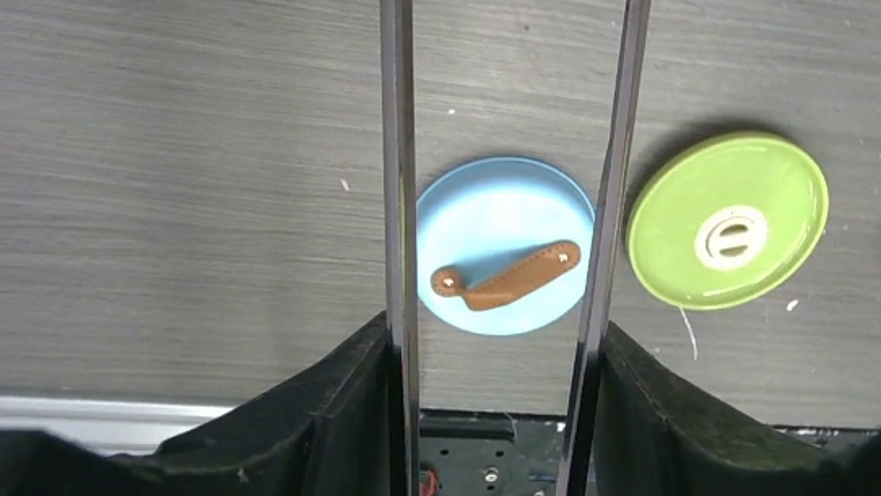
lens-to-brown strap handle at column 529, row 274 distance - 0.341 m.
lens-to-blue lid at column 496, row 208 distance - 0.328 m.
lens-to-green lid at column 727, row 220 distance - 0.361 m.
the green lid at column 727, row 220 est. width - 0.113 m.
